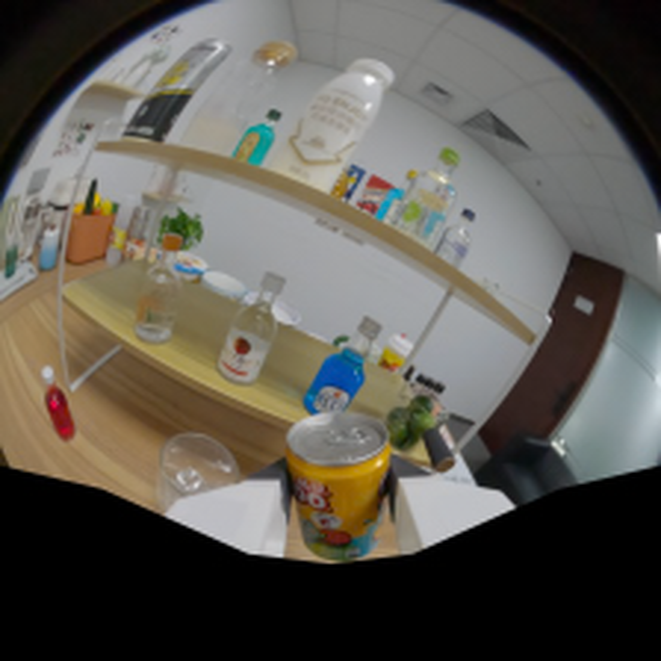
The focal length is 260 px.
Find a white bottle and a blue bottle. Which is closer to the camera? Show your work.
White bottle: at (323, 143), depth ≈ 14.0 cm
Blue bottle: at (337, 379), depth ≈ 21.2 cm
Compare the depths: 14.0 < 21.2
Answer: white bottle
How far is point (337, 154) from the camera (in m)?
0.15
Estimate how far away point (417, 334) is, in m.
2.19
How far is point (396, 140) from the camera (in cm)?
157.0
